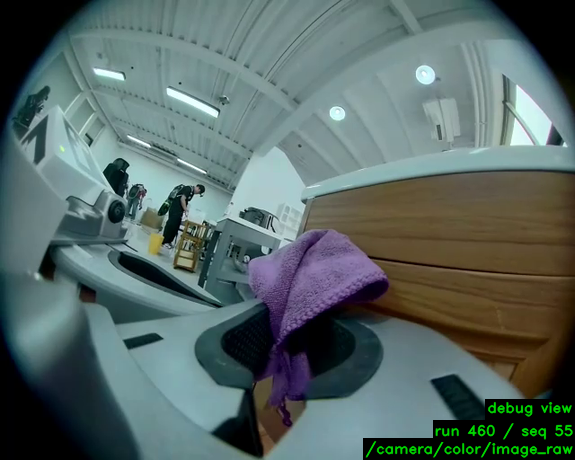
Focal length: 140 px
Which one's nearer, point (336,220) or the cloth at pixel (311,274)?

the cloth at pixel (311,274)

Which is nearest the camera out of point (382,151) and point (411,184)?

point (411,184)

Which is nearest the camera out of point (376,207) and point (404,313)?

point (404,313)

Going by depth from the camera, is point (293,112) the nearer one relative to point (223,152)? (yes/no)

yes

